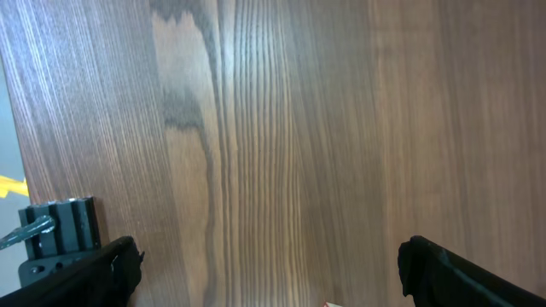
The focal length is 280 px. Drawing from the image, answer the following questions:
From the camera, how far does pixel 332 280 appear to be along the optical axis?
37.4 centimetres

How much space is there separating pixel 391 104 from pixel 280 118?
0.159 meters

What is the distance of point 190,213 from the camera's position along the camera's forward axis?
32.6cm

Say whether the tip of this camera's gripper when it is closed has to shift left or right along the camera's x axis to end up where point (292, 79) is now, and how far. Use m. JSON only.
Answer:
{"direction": "right", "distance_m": 0.024}

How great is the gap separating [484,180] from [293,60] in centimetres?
35.2

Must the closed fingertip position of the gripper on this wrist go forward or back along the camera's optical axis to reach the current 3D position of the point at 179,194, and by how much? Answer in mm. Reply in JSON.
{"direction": "forward", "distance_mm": 226}

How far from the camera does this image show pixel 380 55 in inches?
14.62

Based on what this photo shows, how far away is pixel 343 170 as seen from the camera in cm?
36.7

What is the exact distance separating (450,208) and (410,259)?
39.2cm

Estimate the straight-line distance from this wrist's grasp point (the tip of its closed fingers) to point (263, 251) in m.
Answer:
0.269

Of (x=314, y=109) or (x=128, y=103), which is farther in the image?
(x=314, y=109)

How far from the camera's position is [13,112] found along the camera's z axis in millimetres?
279

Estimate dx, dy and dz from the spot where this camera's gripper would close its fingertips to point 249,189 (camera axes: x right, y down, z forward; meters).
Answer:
(-0.028, 0.010, 0.244)

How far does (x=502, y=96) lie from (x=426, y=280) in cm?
47.9

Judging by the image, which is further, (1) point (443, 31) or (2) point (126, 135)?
(1) point (443, 31)

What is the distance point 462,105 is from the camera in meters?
0.408

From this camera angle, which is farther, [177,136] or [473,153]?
[473,153]

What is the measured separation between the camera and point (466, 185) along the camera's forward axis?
0.418 meters

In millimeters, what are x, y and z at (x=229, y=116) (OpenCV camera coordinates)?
(-53, -45, 328)

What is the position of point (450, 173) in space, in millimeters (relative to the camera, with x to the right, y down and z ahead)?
(265, 29, 410)

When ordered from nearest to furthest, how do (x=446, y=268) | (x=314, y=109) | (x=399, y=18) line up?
(x=446, y=268) < (x=314, y=109) < (x=399, y=18)

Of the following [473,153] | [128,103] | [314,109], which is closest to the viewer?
[128,103]

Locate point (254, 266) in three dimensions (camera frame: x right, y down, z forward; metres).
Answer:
(-0.024, 0.141, 0.347)

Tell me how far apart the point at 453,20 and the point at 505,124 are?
0.183 m

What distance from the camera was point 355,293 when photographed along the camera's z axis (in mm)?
384

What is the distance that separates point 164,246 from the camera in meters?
0.321

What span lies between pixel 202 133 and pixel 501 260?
509 millimetres
